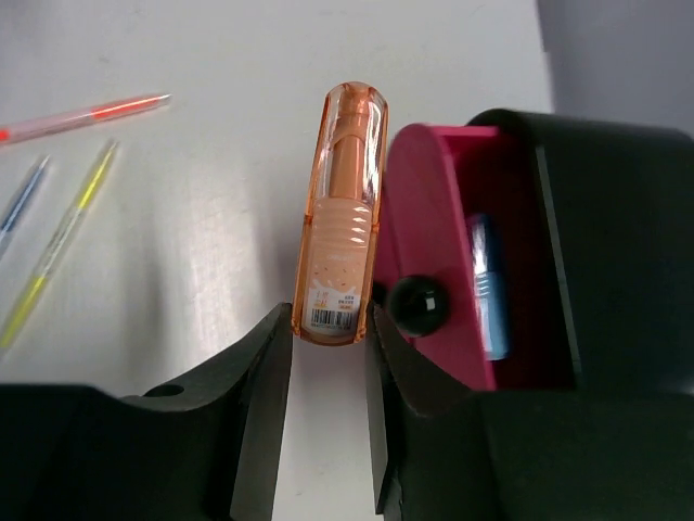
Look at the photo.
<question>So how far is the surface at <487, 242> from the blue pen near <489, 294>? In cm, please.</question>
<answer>About 3.0 centimeters, straight-line.</answer>
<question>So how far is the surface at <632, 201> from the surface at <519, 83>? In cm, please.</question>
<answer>About 31.7 centimeters, straight-line.</answer>
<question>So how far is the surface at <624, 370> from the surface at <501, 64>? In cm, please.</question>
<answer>About 39.9 centimeters, straight-line.</answer>
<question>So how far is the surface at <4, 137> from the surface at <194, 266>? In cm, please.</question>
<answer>About 13.5 centimeters, straight-line.</answer>
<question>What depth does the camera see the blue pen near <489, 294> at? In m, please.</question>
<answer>Somewhere near 0.239 meters.</answer>
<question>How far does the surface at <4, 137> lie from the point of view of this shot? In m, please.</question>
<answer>Somewhere near 0.255 meters.</answer>
